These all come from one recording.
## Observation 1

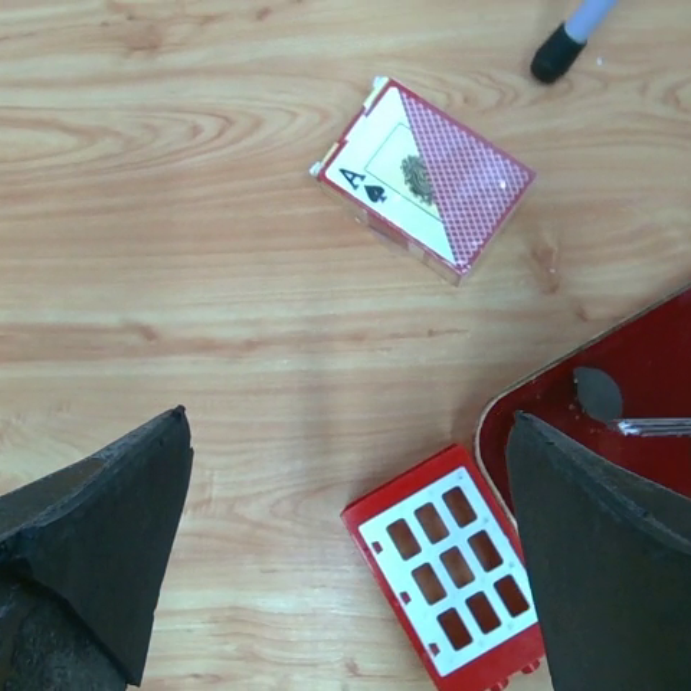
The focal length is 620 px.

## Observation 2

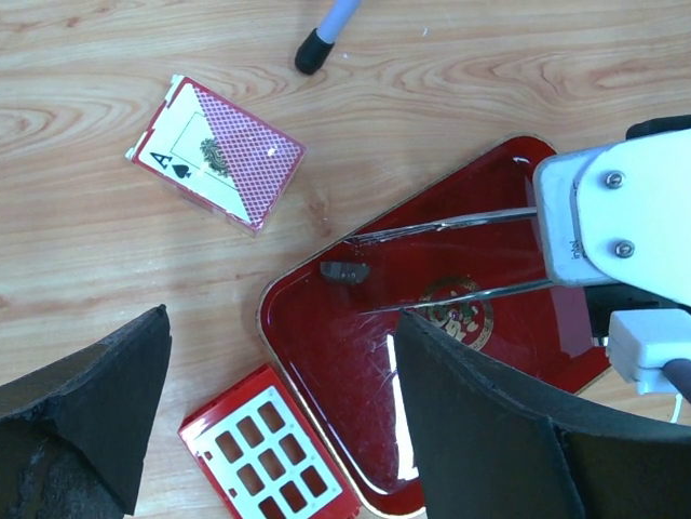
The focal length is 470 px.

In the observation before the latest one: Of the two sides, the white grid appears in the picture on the right.
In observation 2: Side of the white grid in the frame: left.
